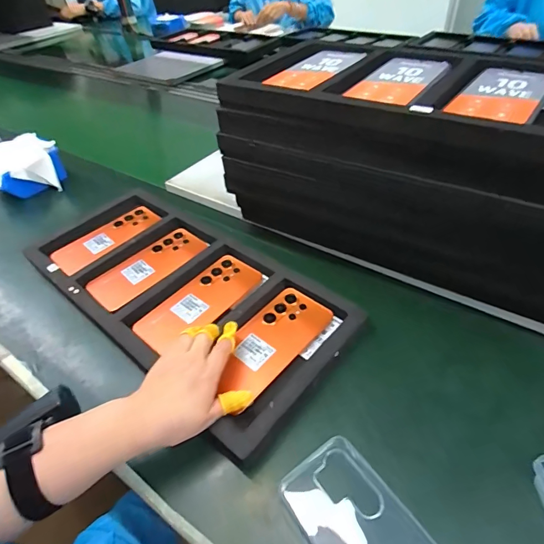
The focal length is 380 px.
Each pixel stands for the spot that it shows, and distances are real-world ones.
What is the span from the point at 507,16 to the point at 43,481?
5.604ft

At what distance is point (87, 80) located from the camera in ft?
4.468

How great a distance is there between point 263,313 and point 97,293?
0.243 meters

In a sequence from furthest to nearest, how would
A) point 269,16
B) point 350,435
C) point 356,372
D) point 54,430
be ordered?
point 269,16, point 356,372, point 350,435, point 54,430

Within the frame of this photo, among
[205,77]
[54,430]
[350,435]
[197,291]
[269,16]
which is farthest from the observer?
[269,16]

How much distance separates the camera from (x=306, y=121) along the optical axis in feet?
1.392

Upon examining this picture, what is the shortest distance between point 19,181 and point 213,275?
483 mm

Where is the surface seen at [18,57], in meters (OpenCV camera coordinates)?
(-1.108, -0.937, 1.658)

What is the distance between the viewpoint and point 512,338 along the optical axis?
43.3 centimetres

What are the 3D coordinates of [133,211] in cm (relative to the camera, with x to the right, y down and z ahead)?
(-23.9, -10.3, 65.4)

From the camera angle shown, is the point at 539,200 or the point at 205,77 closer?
the point at 539,200

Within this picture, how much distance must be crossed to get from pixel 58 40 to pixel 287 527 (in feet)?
7.706

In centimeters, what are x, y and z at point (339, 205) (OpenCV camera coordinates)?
(8.5, -8.4, 48.0)

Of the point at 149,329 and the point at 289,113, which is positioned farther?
the point at 149,329

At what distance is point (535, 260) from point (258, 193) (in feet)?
1.103

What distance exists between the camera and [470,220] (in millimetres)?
389

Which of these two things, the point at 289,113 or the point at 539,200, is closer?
the point at 539,200

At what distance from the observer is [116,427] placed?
331 mm

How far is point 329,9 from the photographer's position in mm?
1704

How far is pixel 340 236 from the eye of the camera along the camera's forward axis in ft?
1.712

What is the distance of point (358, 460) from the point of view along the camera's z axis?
1.179 feet

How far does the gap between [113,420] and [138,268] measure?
0.267 m

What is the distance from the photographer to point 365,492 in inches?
13.46
